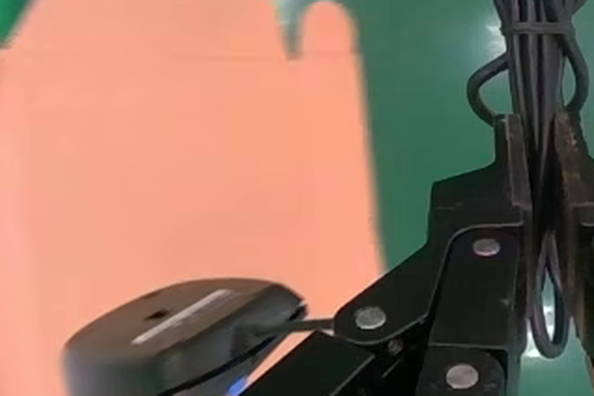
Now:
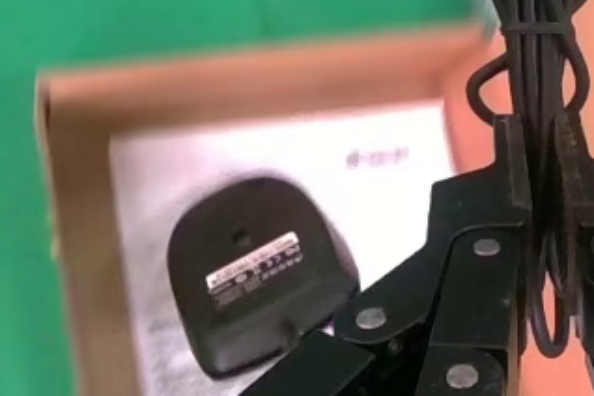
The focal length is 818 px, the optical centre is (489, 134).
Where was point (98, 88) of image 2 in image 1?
out of view
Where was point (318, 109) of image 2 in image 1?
out of view
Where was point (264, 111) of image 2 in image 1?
out of view
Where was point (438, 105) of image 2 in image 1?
out of view
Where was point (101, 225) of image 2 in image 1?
out of view
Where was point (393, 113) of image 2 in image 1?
out of view
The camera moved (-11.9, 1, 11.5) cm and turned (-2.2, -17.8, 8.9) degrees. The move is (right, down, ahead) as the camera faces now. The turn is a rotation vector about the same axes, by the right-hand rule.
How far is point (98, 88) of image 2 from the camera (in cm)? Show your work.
In image 1: out of view, so can't triangulate
Estimated depth ≈ 27.5 cm
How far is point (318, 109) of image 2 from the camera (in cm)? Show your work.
In image 1: out of view, so can't triangulate
Estimated depth ≈ 35.8 cm
